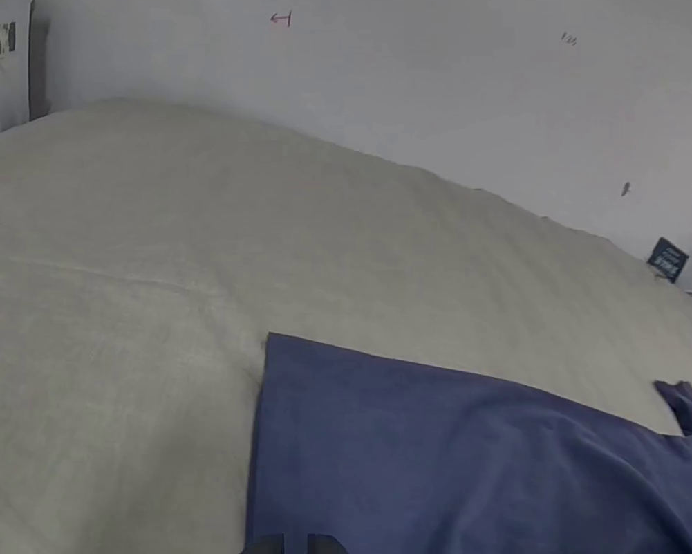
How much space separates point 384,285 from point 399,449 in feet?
0.562

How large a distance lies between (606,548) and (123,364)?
321 mm

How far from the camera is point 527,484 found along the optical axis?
7.95 inches

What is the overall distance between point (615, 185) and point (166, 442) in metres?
1.217

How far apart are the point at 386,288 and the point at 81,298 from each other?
24.3 cm

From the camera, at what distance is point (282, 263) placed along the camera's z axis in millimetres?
327

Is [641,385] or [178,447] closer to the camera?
[178,447]

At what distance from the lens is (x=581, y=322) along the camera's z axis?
1.441 ft

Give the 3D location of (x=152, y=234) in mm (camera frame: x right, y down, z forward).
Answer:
(-164, -42, 313)

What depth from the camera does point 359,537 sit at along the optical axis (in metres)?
0.150

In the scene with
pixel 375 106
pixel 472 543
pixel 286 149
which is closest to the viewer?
pixel 472 543

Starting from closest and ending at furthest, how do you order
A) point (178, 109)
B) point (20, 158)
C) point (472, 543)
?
point (472, 543) → point (20, 158) → point (178, 109)

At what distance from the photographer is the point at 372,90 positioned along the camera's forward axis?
87.5 cm

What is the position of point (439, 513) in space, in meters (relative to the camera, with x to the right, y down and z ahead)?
(0.051, 0.117, 0.172)

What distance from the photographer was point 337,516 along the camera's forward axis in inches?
6.17

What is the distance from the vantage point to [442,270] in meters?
0.415

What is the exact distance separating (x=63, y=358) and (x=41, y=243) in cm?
14.6

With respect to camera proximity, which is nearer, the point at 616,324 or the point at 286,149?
the point at 616,324

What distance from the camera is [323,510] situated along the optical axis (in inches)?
6.20

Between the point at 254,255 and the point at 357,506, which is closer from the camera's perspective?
the point at 357,506

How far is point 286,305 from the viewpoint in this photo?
28.1 cm

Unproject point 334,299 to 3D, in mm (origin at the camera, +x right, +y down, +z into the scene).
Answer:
(-9, 17, 304)

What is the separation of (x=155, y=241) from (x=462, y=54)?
83.9cm
